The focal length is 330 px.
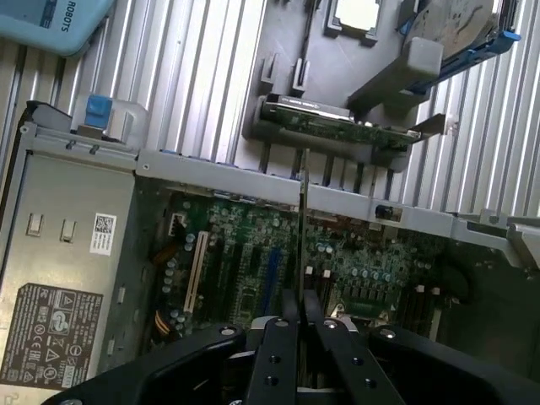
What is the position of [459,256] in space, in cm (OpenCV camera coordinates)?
(21.6, 5.7, 37.4)

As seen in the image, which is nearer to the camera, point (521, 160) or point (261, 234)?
point (261, 234)

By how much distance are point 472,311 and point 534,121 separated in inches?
11.30

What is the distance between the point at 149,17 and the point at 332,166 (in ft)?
0.892

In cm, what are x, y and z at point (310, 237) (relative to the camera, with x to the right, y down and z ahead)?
(4.7, 3.6, 38.1)

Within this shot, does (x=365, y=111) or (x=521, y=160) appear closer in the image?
(x=365, y=111)

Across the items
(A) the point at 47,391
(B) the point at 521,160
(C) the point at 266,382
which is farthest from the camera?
(B) the point at 521,160

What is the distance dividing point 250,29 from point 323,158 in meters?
0.174

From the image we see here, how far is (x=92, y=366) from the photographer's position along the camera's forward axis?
21.3 cm

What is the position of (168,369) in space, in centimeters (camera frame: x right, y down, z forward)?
(-2.6, 4.2, 8.4)

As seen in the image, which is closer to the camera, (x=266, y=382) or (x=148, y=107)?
(x=266, y=382)

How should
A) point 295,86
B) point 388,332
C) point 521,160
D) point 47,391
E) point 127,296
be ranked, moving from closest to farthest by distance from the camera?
point 388,332 < point 47,391 < point 127,296 < point 295,86 < point 521,160

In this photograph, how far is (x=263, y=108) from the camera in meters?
0.334

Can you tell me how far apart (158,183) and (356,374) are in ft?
0.695

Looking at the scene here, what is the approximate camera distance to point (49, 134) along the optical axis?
0.206m

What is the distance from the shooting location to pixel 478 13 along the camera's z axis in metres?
0.281

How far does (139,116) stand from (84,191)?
0.070 meters

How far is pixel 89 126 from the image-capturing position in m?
0.213

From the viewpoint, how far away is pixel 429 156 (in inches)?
16.69

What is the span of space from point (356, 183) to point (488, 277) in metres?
0.170

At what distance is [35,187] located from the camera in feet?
0.671

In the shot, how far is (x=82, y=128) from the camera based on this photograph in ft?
0.695

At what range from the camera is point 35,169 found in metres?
0.204
